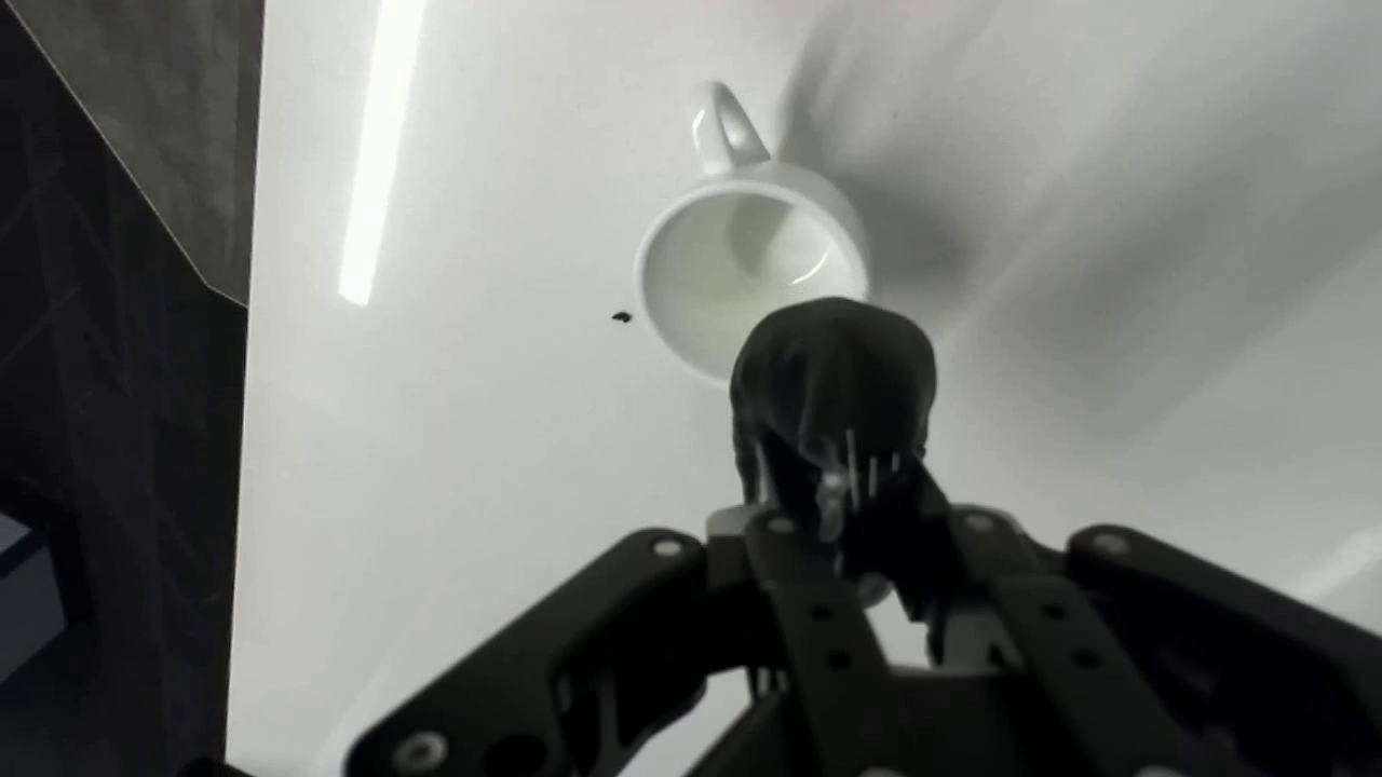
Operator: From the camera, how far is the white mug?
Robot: 9.3 inches
